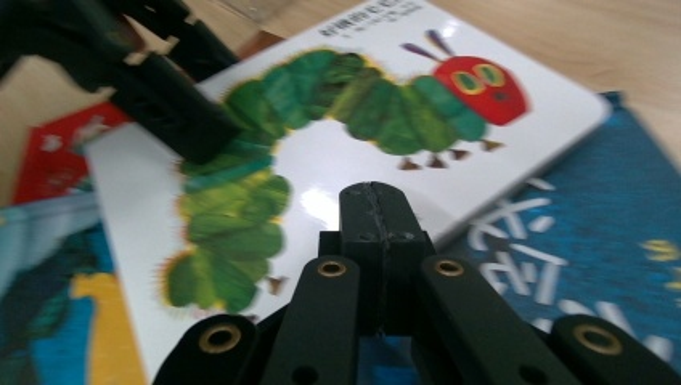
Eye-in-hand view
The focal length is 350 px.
Seen from the camera, of the caterpillar book seen at x=346, y=121 and point x=334, y=39 the further one is point x=334, y=39.
The camera sees the blue book seen at x=579, y=223 at a depth of 12 cm.
The distance between the camera and point x=583, y=201 comes out to 12 cm.
Looking at point x=593, y=145 and point x=487, y=36, what sits nearer the lens is point x=593, y=145.
Of point x=521, y=108 and point x=402, y=48, nearest the camera position is point x=521, y=108.
